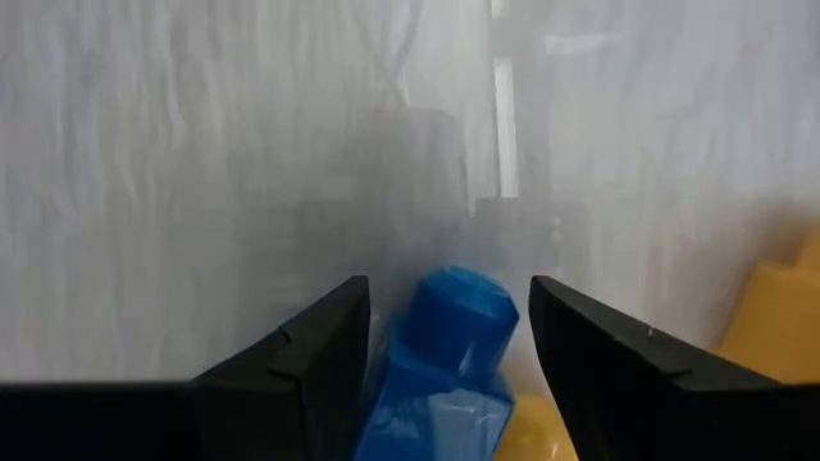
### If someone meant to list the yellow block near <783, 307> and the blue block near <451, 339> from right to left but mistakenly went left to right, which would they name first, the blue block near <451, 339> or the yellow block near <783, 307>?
The blue block

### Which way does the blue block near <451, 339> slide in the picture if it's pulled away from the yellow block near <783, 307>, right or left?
Left

